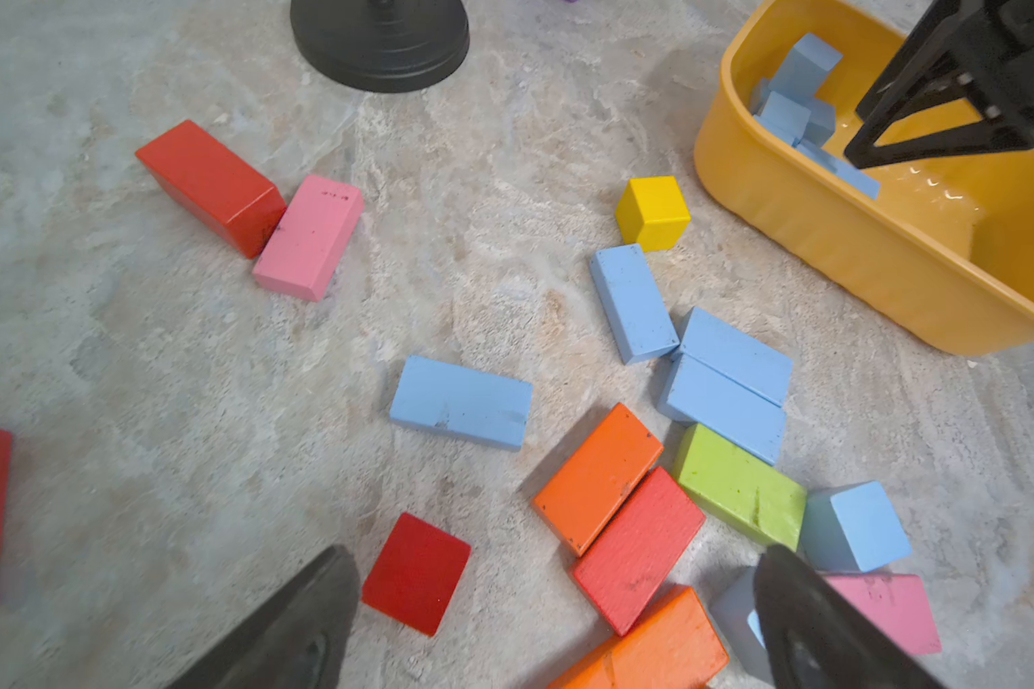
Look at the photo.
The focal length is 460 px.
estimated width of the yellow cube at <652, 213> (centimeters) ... 4.0
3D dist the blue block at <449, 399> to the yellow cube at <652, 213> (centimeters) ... 13.6
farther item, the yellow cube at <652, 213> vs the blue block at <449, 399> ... yellow cube
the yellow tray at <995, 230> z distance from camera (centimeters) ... 31.1
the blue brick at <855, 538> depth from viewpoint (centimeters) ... 19.0
